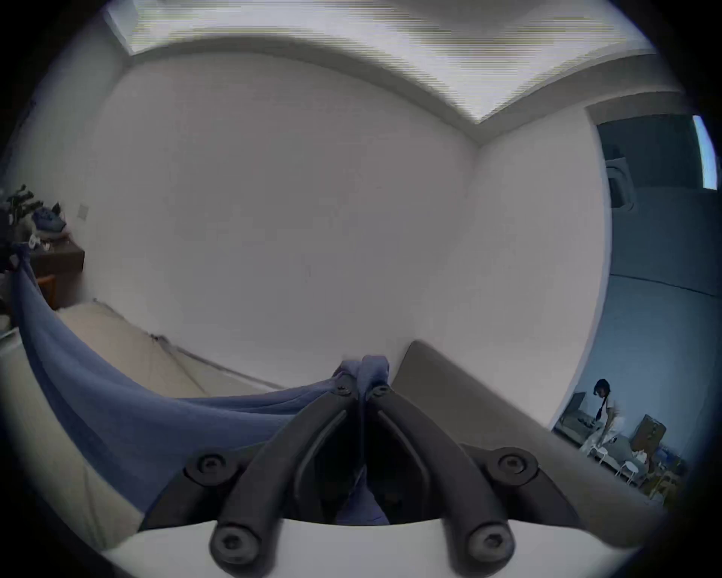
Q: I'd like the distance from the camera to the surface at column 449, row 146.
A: 1081mm.
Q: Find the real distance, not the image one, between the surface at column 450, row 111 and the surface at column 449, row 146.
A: 249mm.
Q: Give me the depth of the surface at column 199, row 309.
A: 873mm.
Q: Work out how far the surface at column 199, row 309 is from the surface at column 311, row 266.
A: 626mm.
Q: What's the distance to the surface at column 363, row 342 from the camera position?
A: 1097mm.
